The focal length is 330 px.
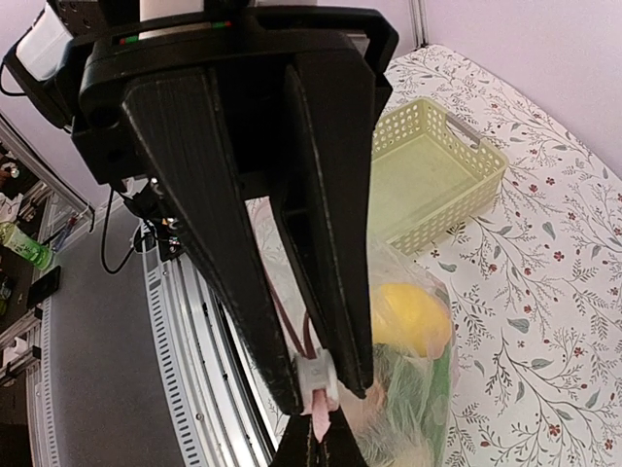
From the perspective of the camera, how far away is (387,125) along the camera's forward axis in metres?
0.53

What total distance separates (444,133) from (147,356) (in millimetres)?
635

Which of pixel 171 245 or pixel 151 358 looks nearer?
pixel 151 358

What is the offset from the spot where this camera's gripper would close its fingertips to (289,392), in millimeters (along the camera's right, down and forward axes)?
(-7, -16, -24)

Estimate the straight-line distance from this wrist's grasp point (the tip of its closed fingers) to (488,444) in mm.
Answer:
355

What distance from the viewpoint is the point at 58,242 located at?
2.475ft

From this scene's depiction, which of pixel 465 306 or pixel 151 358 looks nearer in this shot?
pixel 465 306

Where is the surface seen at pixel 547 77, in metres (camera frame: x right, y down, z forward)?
(0.461, -0.302, 0.488)

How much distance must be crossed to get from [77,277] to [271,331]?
0.82 m

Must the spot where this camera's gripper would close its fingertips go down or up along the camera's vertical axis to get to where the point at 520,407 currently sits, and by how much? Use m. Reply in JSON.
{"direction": "down", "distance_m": 0.162}

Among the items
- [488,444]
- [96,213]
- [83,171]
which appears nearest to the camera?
[488,444]

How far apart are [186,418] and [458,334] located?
0.41 m

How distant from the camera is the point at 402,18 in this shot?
734mm

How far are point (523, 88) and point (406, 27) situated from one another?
366 millimetres

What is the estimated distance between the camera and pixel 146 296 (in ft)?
1.84

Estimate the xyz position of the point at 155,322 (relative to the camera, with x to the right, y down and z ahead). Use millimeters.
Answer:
(-278, 160, 525)

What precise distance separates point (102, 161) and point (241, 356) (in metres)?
0.42

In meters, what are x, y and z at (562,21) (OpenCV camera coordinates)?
(0.434, -0.363, 0.380)

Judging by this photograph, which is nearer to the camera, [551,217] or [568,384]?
[568,384]

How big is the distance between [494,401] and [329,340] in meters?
0.38

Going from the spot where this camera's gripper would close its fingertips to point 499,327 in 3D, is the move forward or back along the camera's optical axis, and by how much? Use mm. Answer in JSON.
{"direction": "forward", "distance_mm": 279}

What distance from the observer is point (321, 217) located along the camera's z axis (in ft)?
0.22

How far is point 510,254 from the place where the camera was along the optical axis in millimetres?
417

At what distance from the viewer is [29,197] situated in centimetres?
97.5

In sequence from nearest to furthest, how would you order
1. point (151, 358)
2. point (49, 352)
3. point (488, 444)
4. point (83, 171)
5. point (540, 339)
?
point (488, 444), point (540, 339), point (151, 358), point (49, 352), point (83, 171)

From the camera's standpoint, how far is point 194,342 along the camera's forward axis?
0.48 meters

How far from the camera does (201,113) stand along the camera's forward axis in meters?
0.06
